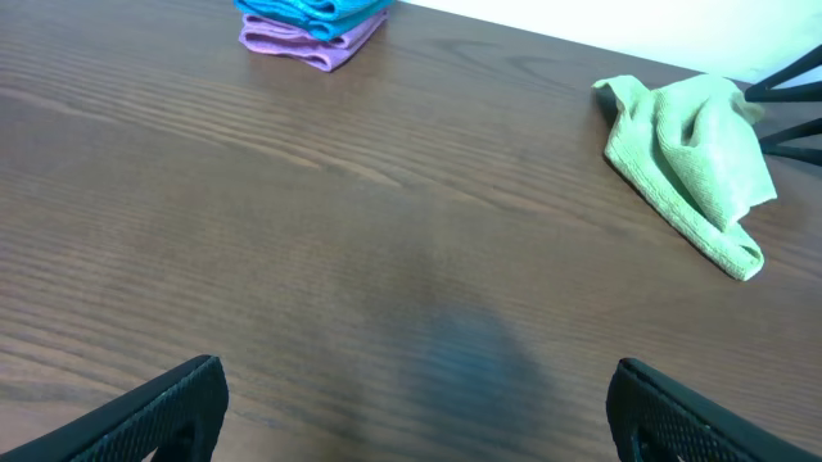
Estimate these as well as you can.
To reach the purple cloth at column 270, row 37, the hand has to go left.
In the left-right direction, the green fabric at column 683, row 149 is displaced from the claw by 22.0 centimetres right.
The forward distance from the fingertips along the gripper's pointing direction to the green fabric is 26.2 centimetres.
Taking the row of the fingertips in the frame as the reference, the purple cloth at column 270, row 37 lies above it.
